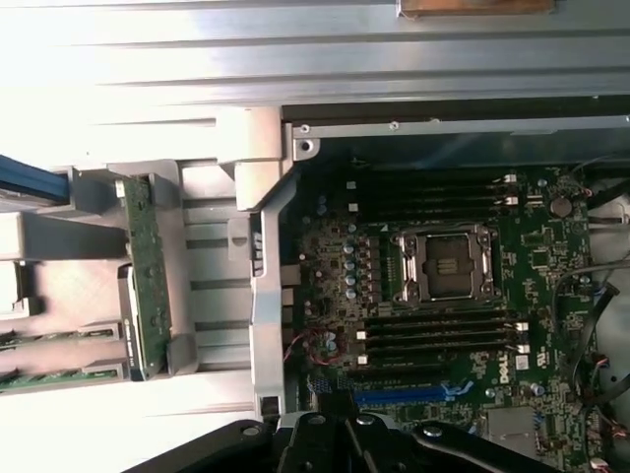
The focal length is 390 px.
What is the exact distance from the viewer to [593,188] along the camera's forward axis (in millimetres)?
384

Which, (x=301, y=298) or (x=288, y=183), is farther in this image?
(x=301, y=298)

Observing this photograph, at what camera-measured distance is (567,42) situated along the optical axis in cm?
39.3

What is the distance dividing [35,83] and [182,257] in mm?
227

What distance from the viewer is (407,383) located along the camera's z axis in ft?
1.183

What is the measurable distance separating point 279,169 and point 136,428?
1.000 feet

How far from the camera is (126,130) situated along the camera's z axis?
38.0cm

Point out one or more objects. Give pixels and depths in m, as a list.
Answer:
- motherboard (533, 256): 0.368 m
- ram (147, 286): 0.310 m

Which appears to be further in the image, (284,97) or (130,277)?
(284,97)

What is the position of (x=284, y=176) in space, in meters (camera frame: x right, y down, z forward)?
(-0.017, -0.036, 0.220)

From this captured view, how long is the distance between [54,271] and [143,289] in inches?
5.01

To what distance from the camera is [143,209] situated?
31.9cm

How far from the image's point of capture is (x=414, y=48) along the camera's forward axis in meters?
0.389

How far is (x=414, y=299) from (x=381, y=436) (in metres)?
0.270

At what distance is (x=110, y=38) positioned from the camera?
38.3cm

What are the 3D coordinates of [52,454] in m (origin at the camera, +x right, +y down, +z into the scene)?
(-0.249, 0.203, 0.365)

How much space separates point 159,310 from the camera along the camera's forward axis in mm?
333
